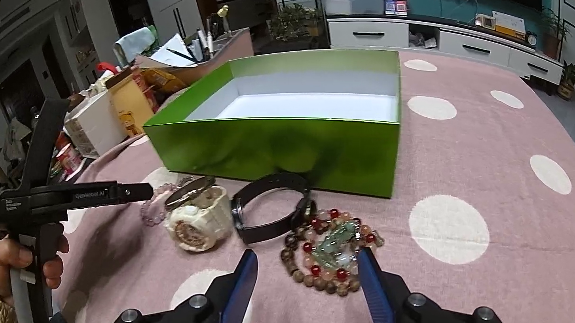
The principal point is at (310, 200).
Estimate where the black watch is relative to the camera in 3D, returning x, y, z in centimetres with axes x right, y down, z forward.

-2.4, -1.0, 21.8

